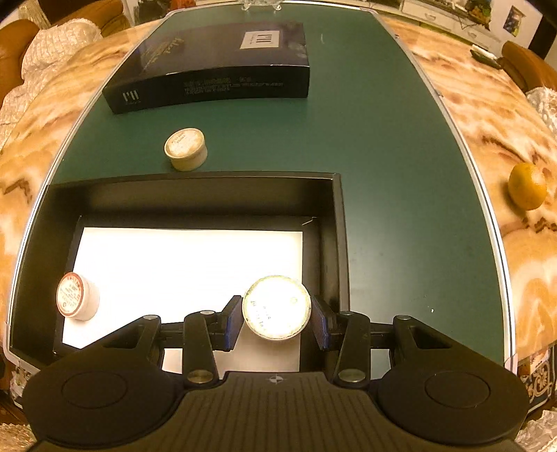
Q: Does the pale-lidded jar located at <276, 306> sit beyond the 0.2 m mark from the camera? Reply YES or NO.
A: NO.
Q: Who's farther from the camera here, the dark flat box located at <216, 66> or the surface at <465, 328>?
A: The dark flat box located at <216, 66>.
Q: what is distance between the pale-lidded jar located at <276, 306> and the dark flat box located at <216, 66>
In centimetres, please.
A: 28.0 cm.
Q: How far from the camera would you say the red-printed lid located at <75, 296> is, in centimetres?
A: 17.3 cm.
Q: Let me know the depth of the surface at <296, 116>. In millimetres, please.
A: 282 mm.
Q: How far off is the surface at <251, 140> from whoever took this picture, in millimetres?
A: 267 mm.
